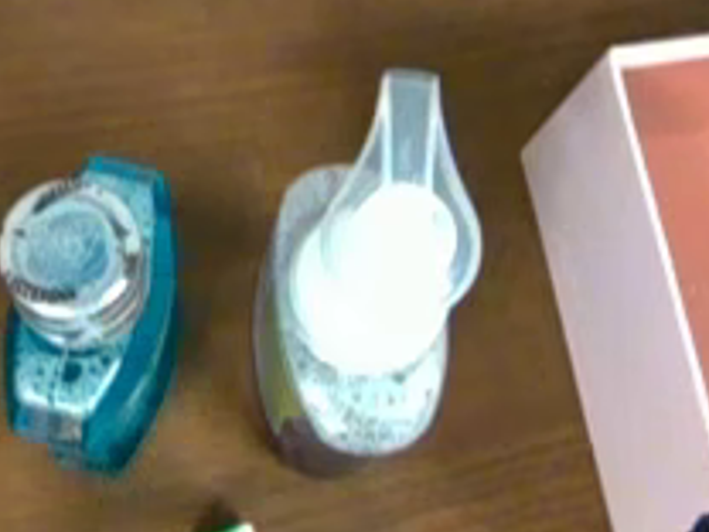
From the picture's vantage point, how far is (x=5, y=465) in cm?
38.8

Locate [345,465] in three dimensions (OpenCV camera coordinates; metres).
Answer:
(-0.004, 0.064, 0.369)

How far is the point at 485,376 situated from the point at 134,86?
17.3cm

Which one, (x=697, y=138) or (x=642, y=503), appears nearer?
(x=642, y=503)

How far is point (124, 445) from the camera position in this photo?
357 mm

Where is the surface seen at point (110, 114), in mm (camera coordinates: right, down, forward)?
(-96, -60, 426)

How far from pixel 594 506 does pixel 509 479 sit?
31 millimetres

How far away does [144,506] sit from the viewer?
0.392 m

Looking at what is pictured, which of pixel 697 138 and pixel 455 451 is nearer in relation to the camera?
pixel 455 451

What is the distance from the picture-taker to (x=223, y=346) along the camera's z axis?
410mm

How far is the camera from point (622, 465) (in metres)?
0.394

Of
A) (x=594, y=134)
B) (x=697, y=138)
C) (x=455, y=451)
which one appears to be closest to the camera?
(x=594, y=134)

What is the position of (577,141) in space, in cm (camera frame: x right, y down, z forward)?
(7.2, -4.2, 38.4)

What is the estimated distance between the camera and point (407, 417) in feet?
1.010

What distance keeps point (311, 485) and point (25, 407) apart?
0.501 feet

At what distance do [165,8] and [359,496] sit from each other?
204mm

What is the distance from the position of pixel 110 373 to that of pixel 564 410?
0.667 feet

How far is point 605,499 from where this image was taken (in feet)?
1.362

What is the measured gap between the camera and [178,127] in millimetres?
429

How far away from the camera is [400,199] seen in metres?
0.247

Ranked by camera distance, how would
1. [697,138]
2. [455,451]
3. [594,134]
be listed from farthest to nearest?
[697,138], [455,451], [594,134]

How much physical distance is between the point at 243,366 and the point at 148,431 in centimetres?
4.2
